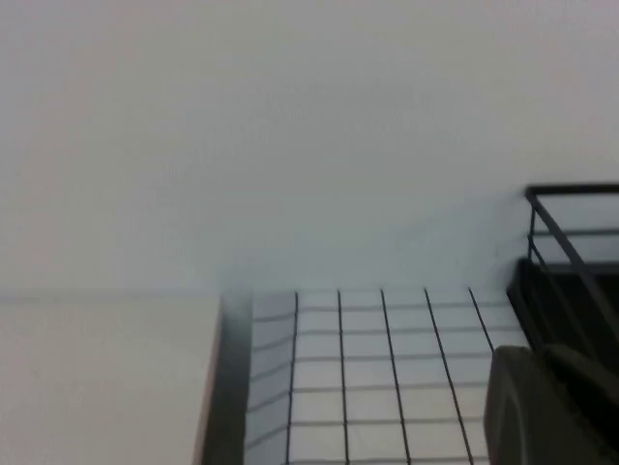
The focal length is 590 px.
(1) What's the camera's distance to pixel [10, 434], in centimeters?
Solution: 55.0 centimeters
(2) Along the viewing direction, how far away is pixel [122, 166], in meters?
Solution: 0.643 meters
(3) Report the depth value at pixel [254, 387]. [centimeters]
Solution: 60.2 centimeters
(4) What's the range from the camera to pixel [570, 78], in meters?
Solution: 0.582 meters
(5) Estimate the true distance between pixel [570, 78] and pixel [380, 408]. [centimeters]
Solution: 37.0 centimeters
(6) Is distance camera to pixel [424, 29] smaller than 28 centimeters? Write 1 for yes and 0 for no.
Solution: 0
